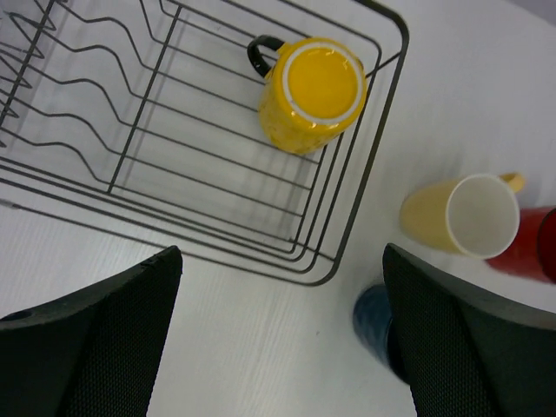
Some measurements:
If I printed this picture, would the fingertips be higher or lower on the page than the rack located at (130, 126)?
In the picture, the fingertips appear lower than the rack located at (130, 126).
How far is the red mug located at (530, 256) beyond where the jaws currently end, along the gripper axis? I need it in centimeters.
Moving straight along its axis, the tool tip reaches the level of the red mug located at (530, 256) after 10.7 cm.
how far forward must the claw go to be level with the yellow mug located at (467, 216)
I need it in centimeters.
Along where the gripper points, the separation between its tips and the yellow mug located at (467, 216) is 14.5 cm.
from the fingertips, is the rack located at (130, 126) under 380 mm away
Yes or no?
Yes
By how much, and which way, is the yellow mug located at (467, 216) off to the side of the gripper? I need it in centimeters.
Relative to the jaws, the side-to-side position of the yellow mug located at (467, 216) is 20.0 cm right.
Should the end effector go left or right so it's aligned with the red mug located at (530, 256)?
The red mug located at (530, 256) lies to the gripper's right.
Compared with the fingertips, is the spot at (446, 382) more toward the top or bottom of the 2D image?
The spot at (446, 382) is closer to the bottom edge than the fingertips.
